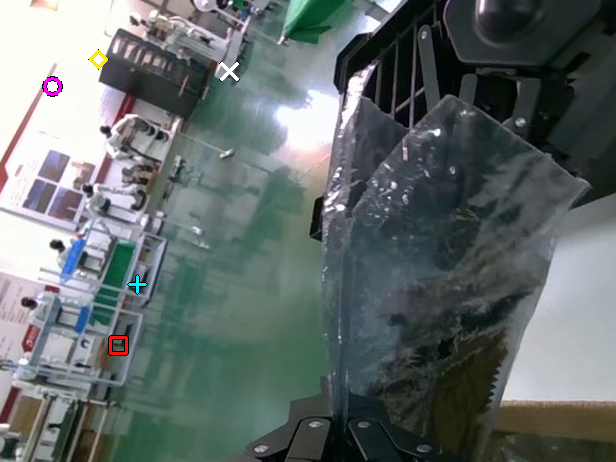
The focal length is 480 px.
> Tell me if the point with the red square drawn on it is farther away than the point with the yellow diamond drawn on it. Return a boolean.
False
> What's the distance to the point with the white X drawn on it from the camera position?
Roughly 6.26 m.
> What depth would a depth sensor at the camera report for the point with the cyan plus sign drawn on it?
Roughly 6.17 m.
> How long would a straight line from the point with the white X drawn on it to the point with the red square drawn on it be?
Roughly 3.75 m.
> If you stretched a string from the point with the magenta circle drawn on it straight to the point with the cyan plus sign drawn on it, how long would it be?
Roughly 3.35 m.
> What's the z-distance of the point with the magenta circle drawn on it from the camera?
Roughly 7.04 m.
